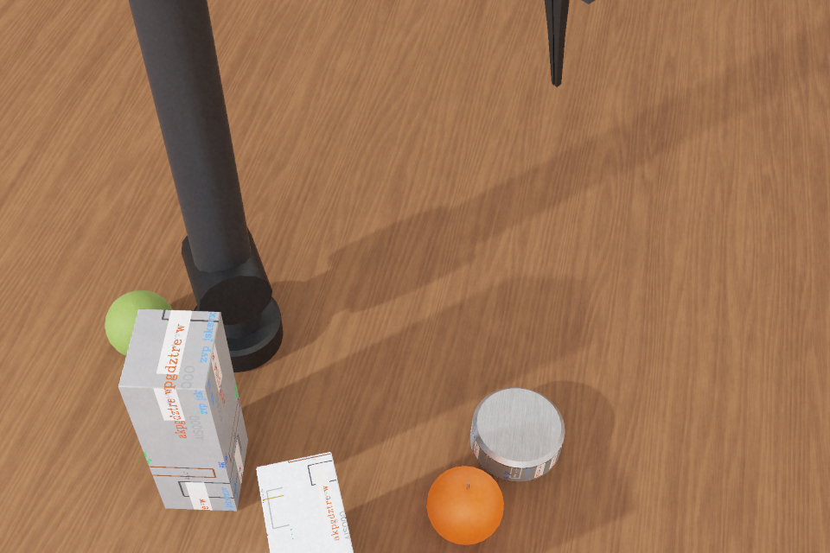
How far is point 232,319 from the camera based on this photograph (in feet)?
2.934

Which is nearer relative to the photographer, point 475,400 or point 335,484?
point 335,484

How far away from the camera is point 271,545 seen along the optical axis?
691 mm

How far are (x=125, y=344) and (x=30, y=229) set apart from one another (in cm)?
23.8

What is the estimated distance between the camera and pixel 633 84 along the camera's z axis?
49.14 inches

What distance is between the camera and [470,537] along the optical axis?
0.813 m

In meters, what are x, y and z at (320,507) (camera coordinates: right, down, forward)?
(-0.069, 0.170, 0.711)

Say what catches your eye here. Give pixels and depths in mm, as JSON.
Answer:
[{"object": "box", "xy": [186, 408], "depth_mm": 727}]

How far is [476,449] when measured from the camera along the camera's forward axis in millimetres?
884

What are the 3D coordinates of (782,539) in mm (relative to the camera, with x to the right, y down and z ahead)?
(325, 233, 857)

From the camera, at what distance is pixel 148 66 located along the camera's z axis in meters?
0.692

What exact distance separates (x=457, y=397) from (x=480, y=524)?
0.532 feet

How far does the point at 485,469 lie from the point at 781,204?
49.9 centimetres

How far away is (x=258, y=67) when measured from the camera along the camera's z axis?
4.100ft

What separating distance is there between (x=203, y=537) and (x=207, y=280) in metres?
0.224

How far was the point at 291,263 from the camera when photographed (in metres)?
1.043

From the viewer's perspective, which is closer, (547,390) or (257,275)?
(257,275)

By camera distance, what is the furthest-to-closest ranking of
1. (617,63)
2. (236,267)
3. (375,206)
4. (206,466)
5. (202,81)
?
(617,63) → (375,206) → (236,267) → (206,466) → (202,81)
